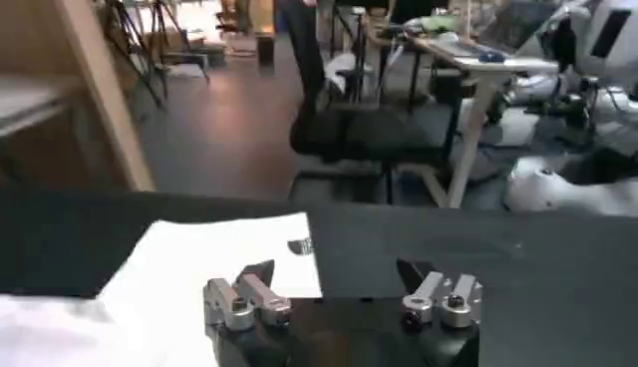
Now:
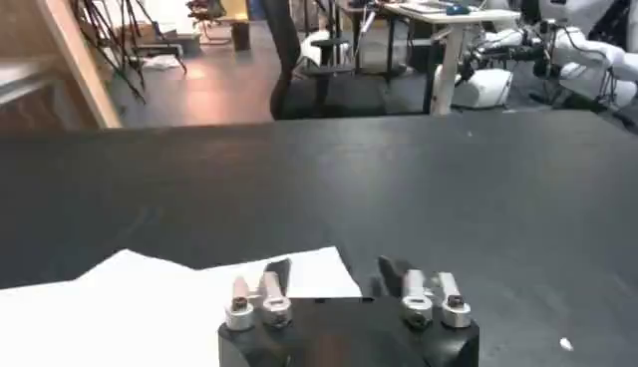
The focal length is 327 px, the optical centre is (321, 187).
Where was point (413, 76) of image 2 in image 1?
[436, 106]
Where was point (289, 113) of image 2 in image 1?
[311, 144]
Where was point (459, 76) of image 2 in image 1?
[486, 118]
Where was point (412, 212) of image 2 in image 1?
out of view
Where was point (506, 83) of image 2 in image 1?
[533, 124]
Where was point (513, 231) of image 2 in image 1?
out of view
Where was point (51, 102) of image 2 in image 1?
[72, 123]
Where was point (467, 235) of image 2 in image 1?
out of view
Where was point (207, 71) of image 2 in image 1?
[230, 83]
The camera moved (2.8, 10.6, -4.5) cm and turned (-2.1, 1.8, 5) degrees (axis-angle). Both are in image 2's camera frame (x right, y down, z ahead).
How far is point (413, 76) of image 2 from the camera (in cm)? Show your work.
Same point in image 1: (436, 106)
Lens distortion: small
Corrected for the turn = (436, 106) rotated by (2.1, -1.8, -5) degrees = (418, 85)
Shift in y = 85 − 76 = 9 px, too small to triangulate
Estimated depth ≈ 340.3 cm
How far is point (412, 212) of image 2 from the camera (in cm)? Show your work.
Same point in image 1: out of view, so can't triangulate
Estimated depth ≈ 29.9 cm
